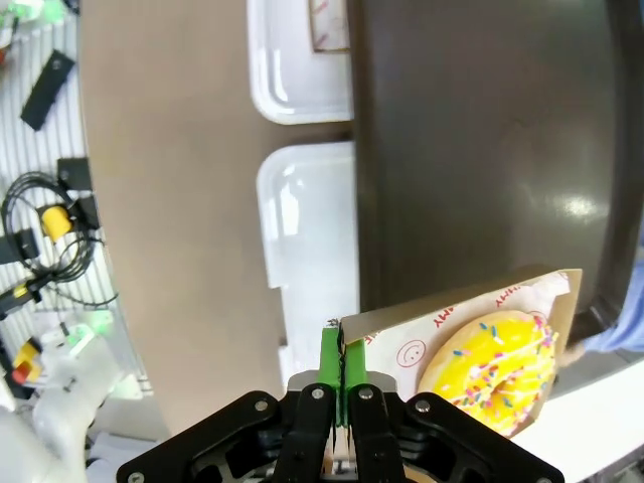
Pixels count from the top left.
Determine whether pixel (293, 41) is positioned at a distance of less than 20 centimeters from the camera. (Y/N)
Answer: N.
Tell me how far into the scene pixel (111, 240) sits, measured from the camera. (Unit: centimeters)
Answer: Approximately 46.1 centimeters.
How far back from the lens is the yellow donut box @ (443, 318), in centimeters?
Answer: Approximately 15.6 centimeters.
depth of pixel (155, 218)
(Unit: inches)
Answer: Approximately 18.0 inches.
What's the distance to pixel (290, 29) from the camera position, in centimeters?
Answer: Approximately 38.3 centimeters.
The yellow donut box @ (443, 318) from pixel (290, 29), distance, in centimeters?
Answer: Approximately 38.5 centimeters.
